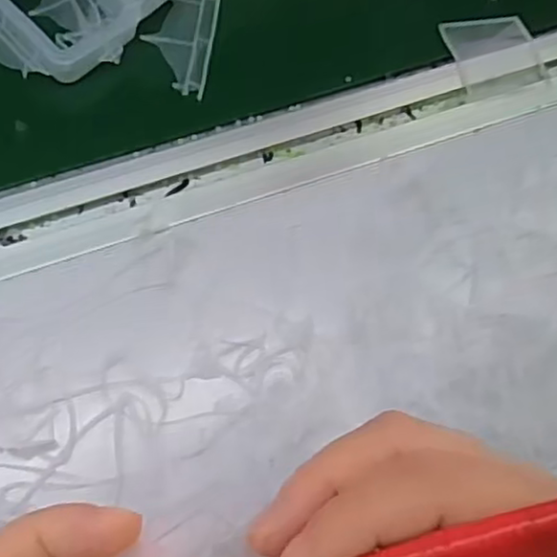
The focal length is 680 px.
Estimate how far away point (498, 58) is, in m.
0.351
